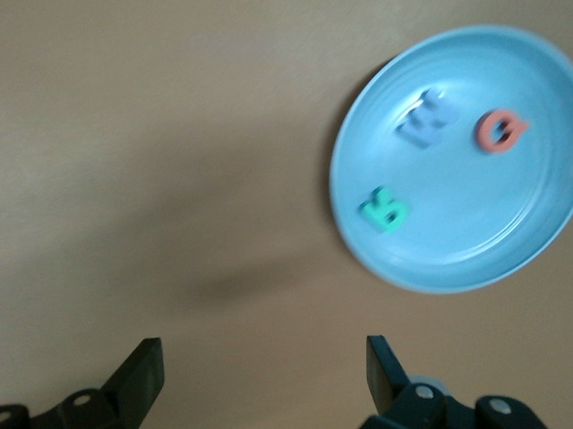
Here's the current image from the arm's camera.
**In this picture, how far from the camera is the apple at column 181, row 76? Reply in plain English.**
I don't see the apple anywhere in the frame.

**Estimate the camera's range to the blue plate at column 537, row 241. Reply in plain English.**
It's about 28.0 cm away.

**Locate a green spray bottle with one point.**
I can't spot any green spray bottle.

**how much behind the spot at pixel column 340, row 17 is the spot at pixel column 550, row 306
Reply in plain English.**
Roughly 7.9 cm farther from the camera.

